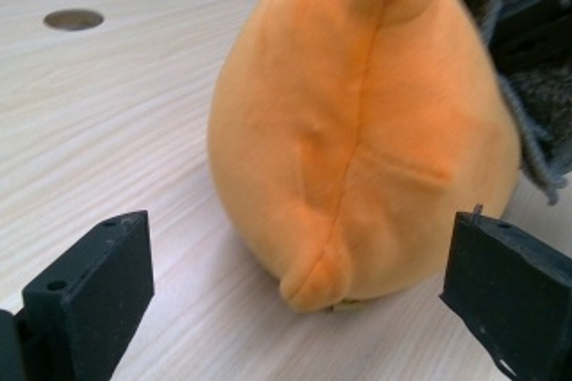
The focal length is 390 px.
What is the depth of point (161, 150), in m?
0.230
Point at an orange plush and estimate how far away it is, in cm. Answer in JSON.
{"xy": [366, 137], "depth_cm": 11.6}
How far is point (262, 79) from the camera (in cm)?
12.3
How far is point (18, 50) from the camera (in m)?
0.295
